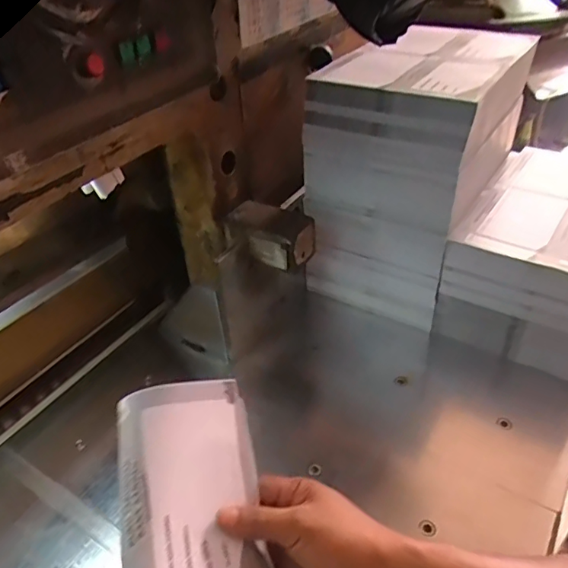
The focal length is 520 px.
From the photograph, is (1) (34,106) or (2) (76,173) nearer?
(1) (34,106)

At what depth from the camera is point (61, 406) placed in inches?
26.51

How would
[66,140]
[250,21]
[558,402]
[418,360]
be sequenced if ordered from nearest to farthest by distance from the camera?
[66,140], [250,21], [558,402], [418,360]

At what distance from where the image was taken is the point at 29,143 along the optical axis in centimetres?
37.4

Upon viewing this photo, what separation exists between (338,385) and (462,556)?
56.8 centimetres

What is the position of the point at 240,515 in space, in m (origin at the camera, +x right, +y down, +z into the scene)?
(-0.030, 0.160, 0.358)

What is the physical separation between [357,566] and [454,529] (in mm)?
312

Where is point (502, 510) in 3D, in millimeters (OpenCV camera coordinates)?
(241, 250, 569)

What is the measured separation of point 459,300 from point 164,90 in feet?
1.51

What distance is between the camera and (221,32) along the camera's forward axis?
592mm

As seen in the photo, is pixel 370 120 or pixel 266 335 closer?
pixel 370 120

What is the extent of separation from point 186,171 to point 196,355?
0.912 ft

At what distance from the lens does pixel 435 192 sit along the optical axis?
636mm

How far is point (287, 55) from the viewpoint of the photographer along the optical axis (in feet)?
2.25

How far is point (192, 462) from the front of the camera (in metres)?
0.38

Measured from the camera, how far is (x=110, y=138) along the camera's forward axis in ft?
1.62

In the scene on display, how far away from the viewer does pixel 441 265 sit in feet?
2.26

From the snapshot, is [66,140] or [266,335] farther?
[266,335]

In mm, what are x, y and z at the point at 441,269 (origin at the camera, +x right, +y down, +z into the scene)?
(212, -20, 691)

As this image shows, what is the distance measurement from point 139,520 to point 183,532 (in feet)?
0.10

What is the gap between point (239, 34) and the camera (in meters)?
0.61

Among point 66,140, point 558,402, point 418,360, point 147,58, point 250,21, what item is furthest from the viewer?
point 418,360

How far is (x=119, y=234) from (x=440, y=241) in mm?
431
